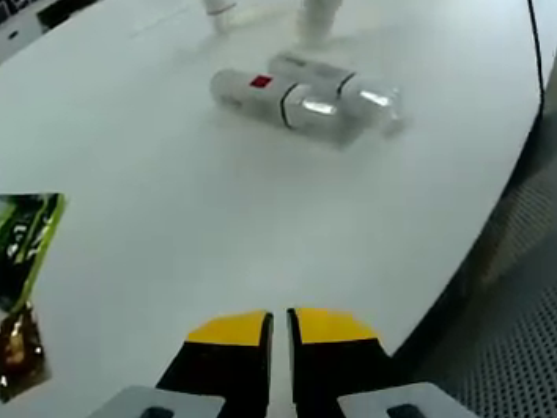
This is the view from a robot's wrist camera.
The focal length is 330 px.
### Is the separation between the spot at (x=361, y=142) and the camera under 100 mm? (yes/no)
no

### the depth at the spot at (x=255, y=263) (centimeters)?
18.7 cm

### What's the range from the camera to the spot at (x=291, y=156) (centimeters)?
23.2 cm

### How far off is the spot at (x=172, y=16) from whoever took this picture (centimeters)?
49.6 cm

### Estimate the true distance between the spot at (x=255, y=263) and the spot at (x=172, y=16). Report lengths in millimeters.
510 mm

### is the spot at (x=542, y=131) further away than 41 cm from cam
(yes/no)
no

